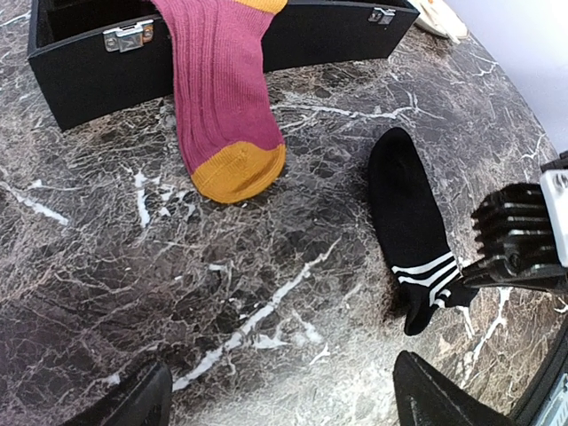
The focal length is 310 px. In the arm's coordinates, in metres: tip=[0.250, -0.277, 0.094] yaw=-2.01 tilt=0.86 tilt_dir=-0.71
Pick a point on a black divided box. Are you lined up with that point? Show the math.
Black divided box: pixel (99, 53)
Going straight down, the gripper lands at: (242, 358)
Offset right in the picture: about -0.107 m
Offset up in the picture: about 0.163 m
Picture right, in the arm's axes = (cos(yaw), sin(yaw)) = (cos(-2.01), sin(-2.01)) = (-0.425, -0.905)
Picture up, in the arm's axes = (-sin(yaw), cos(yaw)) = (0.905, -0.425)
Move = offset right * picture right + offset up * picture up = -0.107 * (-0.425, -0.905) + 0.163 * (0.905, -0.425) = (0.193, 0.028) m
Target = tip + move = (0.250, -0.277) + (0.193, 0.028) = (0.443, -0.249) m
Length of the move = sqrt(0.193^2 + 0.028^2) = 0.195 m
Lined up (within 0.02 m)? 0.195 >= 0.02, so no
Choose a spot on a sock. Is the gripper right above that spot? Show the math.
Sock: pixel (405, 212)
Going straight down, the gripper lands at: (242, 358)
Offset right in the picture: about 0.130 m
Offset up in the picture: about 0.105 m
Picture right, in the arm's axes = (cos(yaw), sin(yaw)) = (cos(-2.01), sin(-2.01)) = (-0.425, -0.905)
Picture up, in the arm's axes = (-sin(yaw), cos(yaw)) = (0.905, -0.425)
Move = offset right * picture right + offset up * picture up = 0.130 * (-0.425, -0.905) + 0.105 * (0.905, -0.425) = (0.040, -0.162) m
Target = tip + move = (0.250, -0.277) + (0.040, -0.162) = (0.290, -0.439) m
Length of the move = sqrt(0.040^2 + (-0.162)^2) = 0.167 m
Lined up (within 0.02 m)? 0.167 >= 0.02, so no
